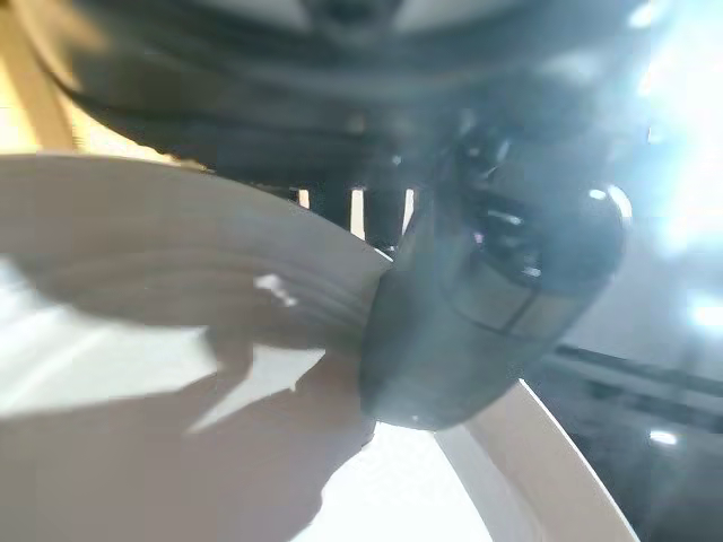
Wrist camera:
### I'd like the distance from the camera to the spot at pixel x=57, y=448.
Roughly 7.1 centimeters.

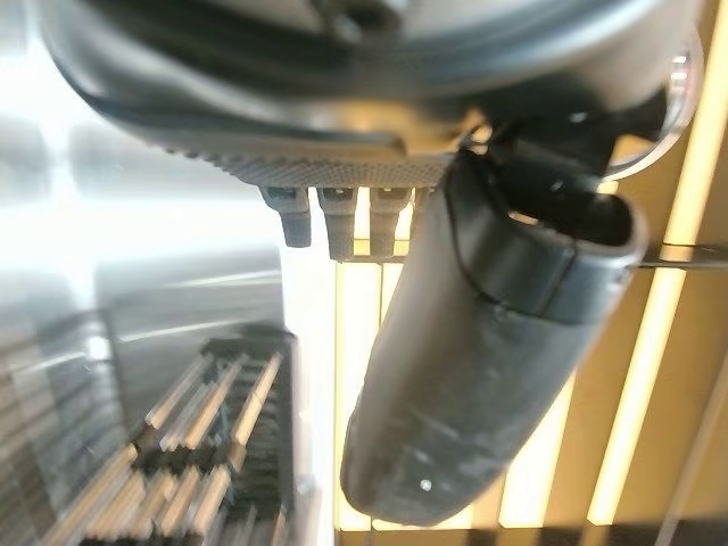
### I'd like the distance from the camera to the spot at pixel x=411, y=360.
Roughly 6.2 centimeters.

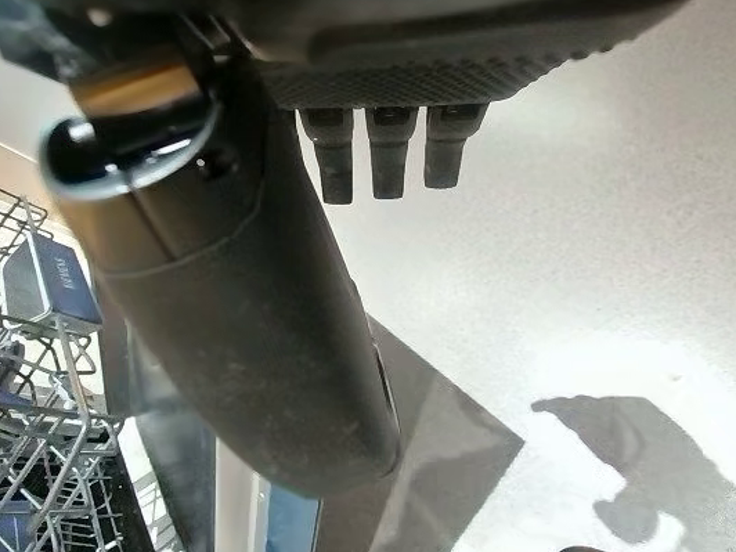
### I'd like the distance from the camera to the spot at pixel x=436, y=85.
Roughly 7.4 centimeters.

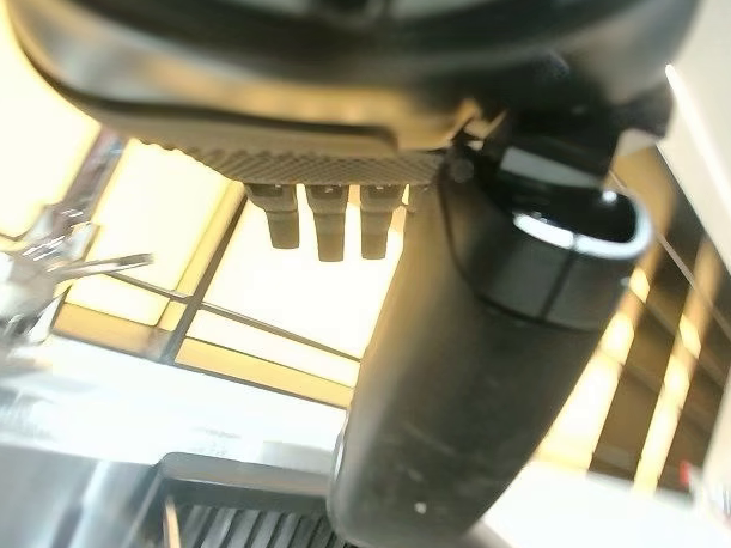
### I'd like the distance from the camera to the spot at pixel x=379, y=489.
Roughly 7.7 centimeters.

